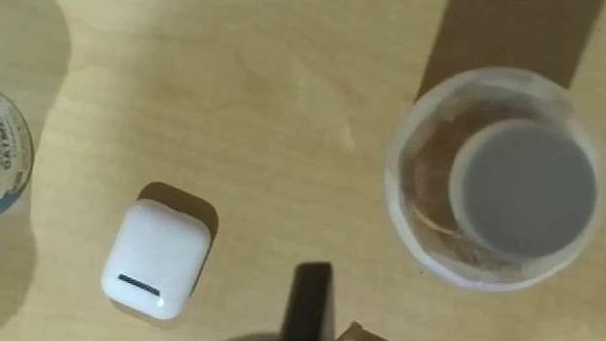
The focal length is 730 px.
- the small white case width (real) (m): 0.043
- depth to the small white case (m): 0.353
